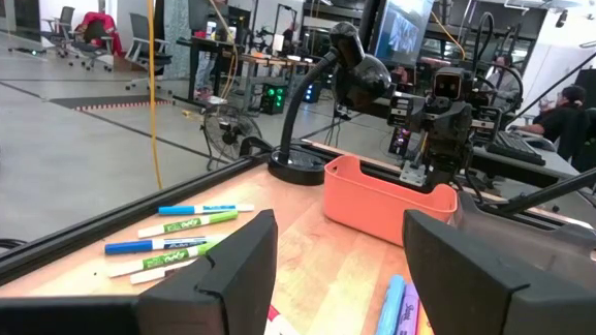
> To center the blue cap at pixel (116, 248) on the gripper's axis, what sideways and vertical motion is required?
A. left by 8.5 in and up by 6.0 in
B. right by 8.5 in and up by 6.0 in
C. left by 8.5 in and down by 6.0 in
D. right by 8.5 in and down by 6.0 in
C. left by 8.5 in and down by 6.0 in
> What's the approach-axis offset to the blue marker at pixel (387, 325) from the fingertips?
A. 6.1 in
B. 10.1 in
A. 6.1 in
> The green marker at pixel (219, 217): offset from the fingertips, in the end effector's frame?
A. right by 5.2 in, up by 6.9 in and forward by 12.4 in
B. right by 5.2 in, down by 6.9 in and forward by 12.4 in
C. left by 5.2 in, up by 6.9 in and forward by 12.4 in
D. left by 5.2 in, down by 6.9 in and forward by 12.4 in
D. left by 5.2 in, down by 6.9 in and forward by 12.4 in
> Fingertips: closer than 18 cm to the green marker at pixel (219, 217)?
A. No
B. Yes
A. No
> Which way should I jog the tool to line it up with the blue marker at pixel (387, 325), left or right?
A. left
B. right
B. right
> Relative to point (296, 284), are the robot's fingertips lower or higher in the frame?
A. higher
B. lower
A. higher
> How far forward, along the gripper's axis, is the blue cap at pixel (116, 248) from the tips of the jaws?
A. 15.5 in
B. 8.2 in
B. 8.2 in
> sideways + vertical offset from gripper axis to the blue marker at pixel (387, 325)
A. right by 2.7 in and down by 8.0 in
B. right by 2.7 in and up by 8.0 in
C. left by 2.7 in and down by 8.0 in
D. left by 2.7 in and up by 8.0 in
A. right by 2.7 in and down by 8.0 in
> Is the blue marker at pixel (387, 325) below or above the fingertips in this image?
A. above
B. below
B. below
